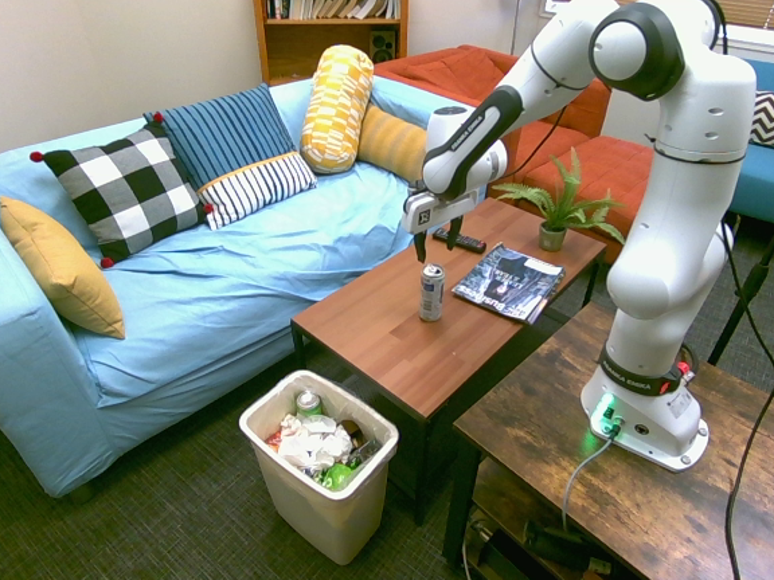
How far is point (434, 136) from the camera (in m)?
1.05
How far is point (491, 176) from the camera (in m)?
1.01
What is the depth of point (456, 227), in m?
1.23
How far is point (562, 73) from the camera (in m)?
0.78
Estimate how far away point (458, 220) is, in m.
1.22
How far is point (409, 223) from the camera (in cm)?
112.0
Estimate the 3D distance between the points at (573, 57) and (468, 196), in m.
0.47
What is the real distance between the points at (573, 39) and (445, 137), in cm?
33.6
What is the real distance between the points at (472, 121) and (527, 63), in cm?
12.2
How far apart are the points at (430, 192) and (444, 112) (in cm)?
17.3
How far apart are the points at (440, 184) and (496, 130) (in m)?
0.15
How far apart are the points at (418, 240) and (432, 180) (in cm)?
24.4
